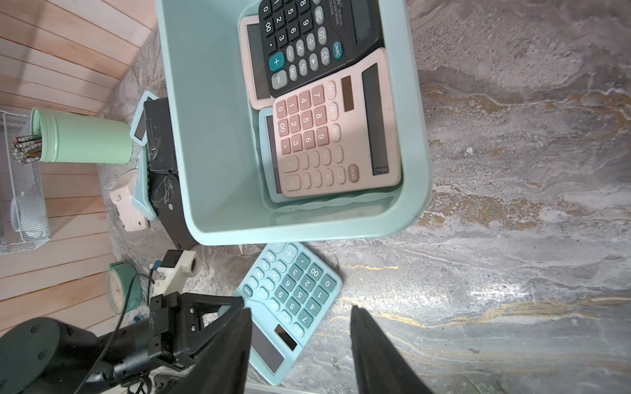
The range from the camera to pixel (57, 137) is 0.46 m.
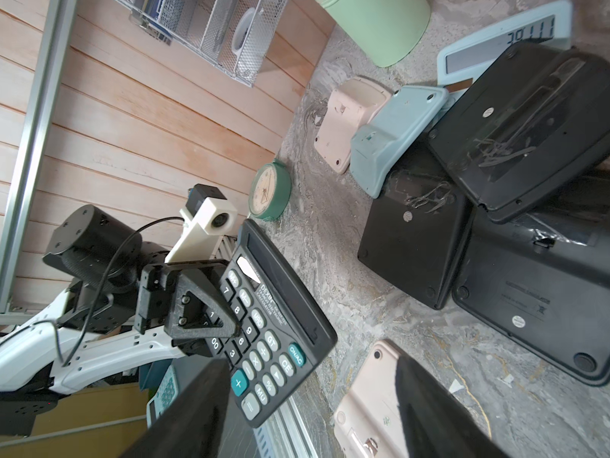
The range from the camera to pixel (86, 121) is 0.53 m.
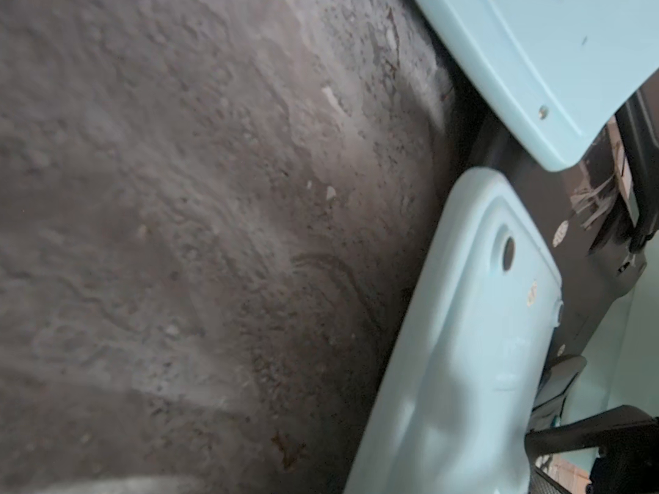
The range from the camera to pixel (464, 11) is 0.10 m.
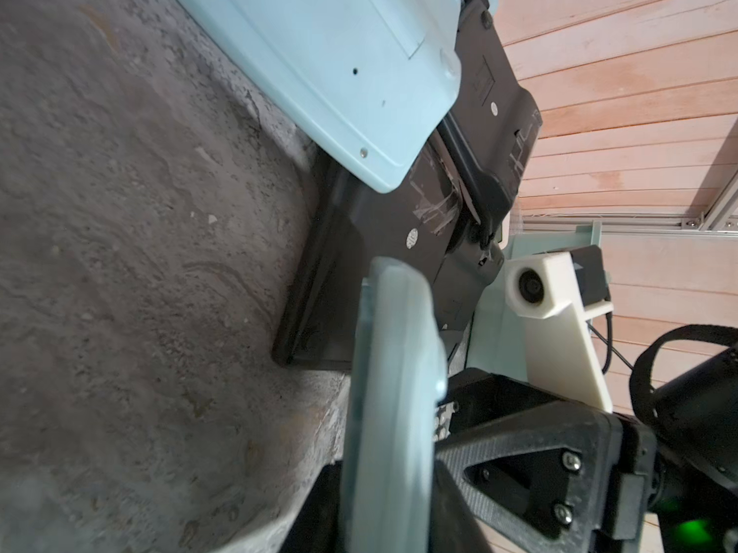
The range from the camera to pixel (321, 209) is 0.15 m.
